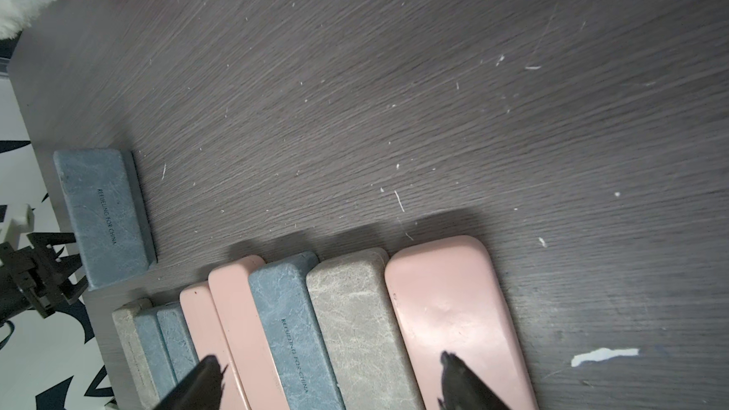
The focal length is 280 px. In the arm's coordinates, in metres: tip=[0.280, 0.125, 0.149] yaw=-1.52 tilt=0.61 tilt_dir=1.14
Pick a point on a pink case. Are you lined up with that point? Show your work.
Pink case: at (453, 315)
Where the gripper would land if it went straight down: (426, 263)
Error right in the image ≈ 0.019 m
Error up in the image ≈ -0.027 m
Image right, in the arm's axes = (cos(yaw), sin(yaw)) = (cos(-1.52), sin(-1.52)) = (0.051, -0.999)
Image up, in the arm's axes = (-sin(yaw), cos(yaw)) = (0.999, 0.051)
Move = error right × image right + error up × image up = 0.019 × (0.051, -0.999) + (-0.027) × (0.999, 0.051) = (-0.026, -0.020) m
Goal = tip + move = (0.280, 0.125) + (-0.026, -0.020) = (0.254, 0.105) m
Length of the move = √((-0.026)² + (-0.020)²) = 0.033 m
Lined up (within 0.02 m)? 0.033 ≥ 0.02, so no
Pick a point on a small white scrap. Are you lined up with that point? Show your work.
Small white scrap: at (603, 353)
Where the gripper would land if it went straight down: (426, 263)
Error right in the image ≈ 0.098 m
Error up in the image ≈ -0.044 m
Image right, in the arm's axes = (cos(yaw), sin(yaw)) = (cos(-1.52), sin(-1.52)) = (0.051, -0.999)
Image up, in the arm's axes = (-sin(yaw), cos(yaw)) = (0.999, 0.051)
Move = error right × image right + error up × image up = 0.098 × (0.051, -0.999) + (-0.044) × (0.999, 0.051) = (-0.039, -0.100) m
Goal = tip + move = (0.280, 0.125) + (-0.039, -0.100) = (0.241, 0.025) m
Length of the move = √((-0.039)² + (-0.100)²) = 0.107 m
Lined up (within 0.02 m)? 0.107 ≥ 0.02, so no
